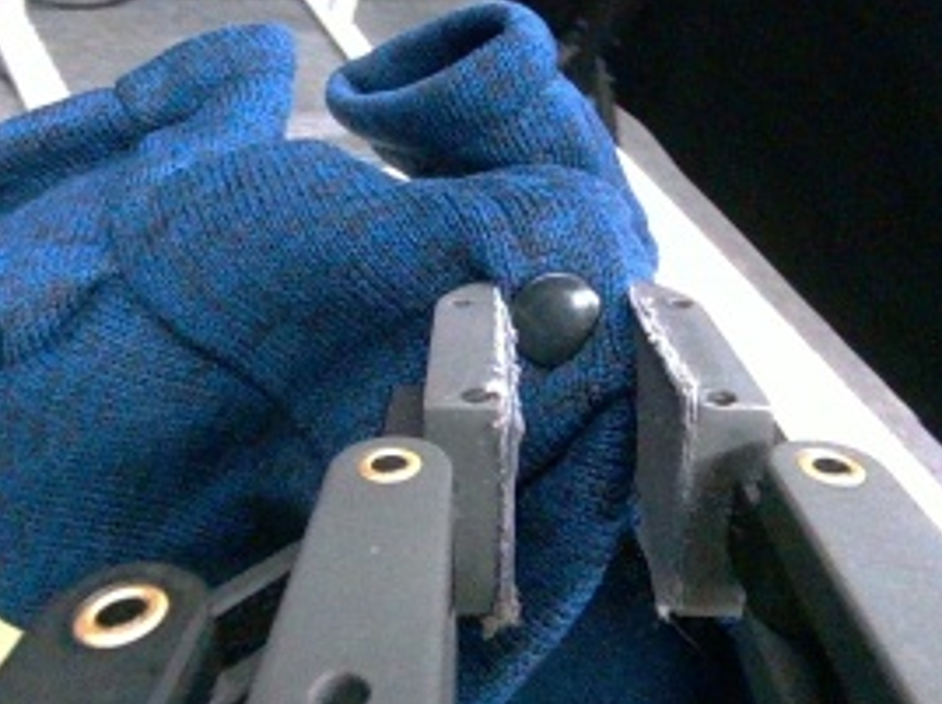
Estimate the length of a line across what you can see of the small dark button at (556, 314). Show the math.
True span ≈ 1.2 cm
Endpoints: (556, 274), (556, 366)
Span in the image = 366 - 274 = 92 px
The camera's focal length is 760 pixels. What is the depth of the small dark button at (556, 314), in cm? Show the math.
Depth = focal length * true span / span in the image = 760 * 1.2 / 92 = 9.9 cm
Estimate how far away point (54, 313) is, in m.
0.109
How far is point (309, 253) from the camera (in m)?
0.107
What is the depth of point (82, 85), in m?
1.495
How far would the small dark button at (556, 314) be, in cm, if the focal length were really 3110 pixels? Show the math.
Depth = focal length * true span / span in the image = 3110 * 1.2 / 92 = 40.6 cm
